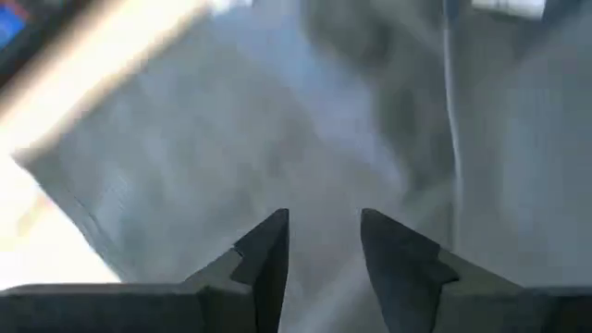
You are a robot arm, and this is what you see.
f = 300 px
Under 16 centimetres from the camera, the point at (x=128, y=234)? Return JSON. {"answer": false}
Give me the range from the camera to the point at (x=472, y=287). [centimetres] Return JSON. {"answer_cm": 5.5}
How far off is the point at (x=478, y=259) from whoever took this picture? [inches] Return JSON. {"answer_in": 7.3}
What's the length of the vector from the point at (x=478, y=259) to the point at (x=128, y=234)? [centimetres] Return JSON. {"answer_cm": 24.0}
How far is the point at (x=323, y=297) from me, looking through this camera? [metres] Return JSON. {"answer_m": 0.189}
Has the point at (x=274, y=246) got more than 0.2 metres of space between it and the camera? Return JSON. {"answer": false}
